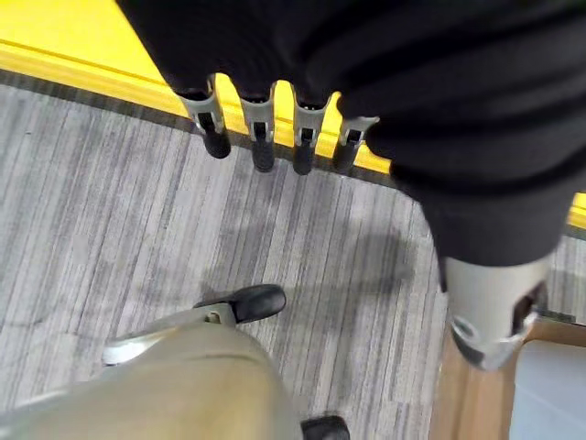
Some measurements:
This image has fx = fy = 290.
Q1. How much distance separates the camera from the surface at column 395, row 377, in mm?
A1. 566

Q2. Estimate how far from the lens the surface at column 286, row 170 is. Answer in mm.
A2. 582

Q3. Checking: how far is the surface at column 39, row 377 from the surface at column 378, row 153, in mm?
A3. 700

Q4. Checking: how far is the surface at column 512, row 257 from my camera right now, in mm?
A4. 61

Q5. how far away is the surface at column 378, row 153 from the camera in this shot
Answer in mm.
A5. 68

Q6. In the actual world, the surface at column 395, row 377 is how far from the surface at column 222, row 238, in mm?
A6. 438

